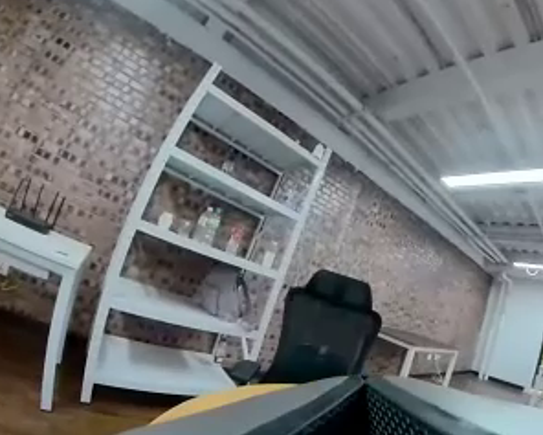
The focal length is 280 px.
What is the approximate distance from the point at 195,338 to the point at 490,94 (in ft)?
9.316

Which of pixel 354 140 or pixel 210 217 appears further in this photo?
pixel 354 140

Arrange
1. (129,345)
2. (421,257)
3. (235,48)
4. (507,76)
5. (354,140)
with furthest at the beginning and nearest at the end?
1. (421,257)
2. (354,140)
3. (235,48)
4. (129,345)
5. (507,76)

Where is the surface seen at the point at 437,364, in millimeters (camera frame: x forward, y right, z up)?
(3731, 2647, -2530)

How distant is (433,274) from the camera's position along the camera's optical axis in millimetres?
3625

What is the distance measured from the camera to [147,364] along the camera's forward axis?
164.9 cm

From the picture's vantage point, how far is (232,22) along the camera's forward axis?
1.894m

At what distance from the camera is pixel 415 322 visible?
3437 millimetres

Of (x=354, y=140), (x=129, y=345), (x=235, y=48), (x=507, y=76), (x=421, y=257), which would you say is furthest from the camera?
(x=421, y=257)

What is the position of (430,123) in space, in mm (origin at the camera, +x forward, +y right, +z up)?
(2447, 1550, 1000)

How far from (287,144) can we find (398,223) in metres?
2.117

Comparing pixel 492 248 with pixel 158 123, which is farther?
pixel 492 248

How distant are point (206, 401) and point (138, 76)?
2192 millimetres

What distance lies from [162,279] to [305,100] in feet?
6.427

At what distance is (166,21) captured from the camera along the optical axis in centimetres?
201.4

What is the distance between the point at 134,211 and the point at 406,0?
2.060 meters

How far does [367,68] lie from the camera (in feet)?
7.317

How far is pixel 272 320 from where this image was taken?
2.456m

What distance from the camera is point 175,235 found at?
1.529m

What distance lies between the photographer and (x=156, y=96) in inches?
80.90

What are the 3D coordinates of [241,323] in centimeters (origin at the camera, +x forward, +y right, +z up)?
(176.6, -21.4, -67.1)

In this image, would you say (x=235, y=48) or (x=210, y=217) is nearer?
(x=210, y=217)

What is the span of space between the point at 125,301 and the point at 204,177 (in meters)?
0.816
